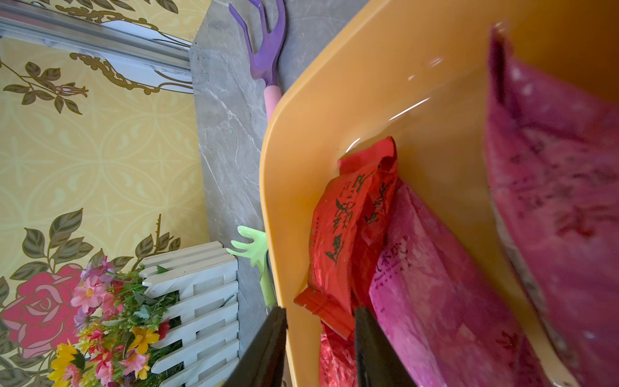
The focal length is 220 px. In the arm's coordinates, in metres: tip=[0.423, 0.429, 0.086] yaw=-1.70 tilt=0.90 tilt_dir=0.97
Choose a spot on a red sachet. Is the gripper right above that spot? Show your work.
Red sachet: at (349, 222)
Going straight down, the gripper lands at: (353, 296)
Offset right in the image ≈ -0.008 m
Offset up in the image ≈ 0.034 m
Image right, in the arm's axes = (cos(yaw), sin(yaw)) = (cos(-1.70), sin(-1.70)) = (-0.129, -0.992)
Image up, in the arm's axes = (-sin(yaw), cos(yaw)) = (0.992, -0.129)
Move = offset right · image right + offset up · image up = -0.008 · (-0.129, -0.992) + 0.034 · (0.992, -0.129) = (0.035, 0.004) m
Target = tip + move = (0.423, 0.429) + (0.035, 0.004) = (0.458, 0.433) m
Distance to move = √(0.035² + 0.004²) = 0.035 m
Lined up (within 0.02 m)? 0.035 ≥ 0.02, so no
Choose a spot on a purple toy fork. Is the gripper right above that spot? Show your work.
Purple toy fork: at (263, 61)
Going straight down, the gripper lands at: (353, 296)
Offset right in the image ≈ -0.158 m
Offset up in the image ≈ 0.169 m
Image right, in the arm's axes = (cos(yaw), sin(yaw)) = (cos(-1.70), sin(-1.70)) = (-0.129, -0.992)
Image up, in the arm's axes = (-sin(yaw), cos(yaw)) = (0.992, -0.129)
Move = offset right · image right + offset up · image up = -0.158 · (-0.129, -0.992) + 0.169 · (0.992, -0.129) = (0.188, 0.135) m
Target = tip + move = (0.423, 0.429) + (0.188, 0.135) = (0.611, 0.564) m
Distance to move = √(0.188² + 0.135²) = 0.231 m
Lined up (within 0.02 m)? 0.231 ≥ 0.02, so no
